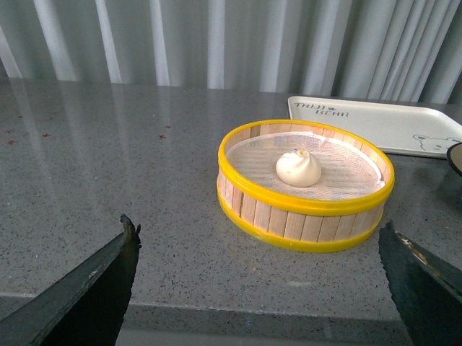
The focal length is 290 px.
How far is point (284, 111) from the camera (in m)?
0.698
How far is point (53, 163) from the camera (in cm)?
43.8
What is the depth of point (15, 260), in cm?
28.3
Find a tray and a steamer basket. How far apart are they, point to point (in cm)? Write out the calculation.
Tray: at (416, 131), depth ≈ 63.1 cm
Steamer basket: at (299, 223), depth ≈ 29.1 cm
Offset across the image ≈ 37.2 cm
Depth offset = 63.1 - 29.1 = 34.0 cm
Straight-line distance = √(offset across the image² + depth offset²) = √(37.2² + 34.0²) = 50.4 cm
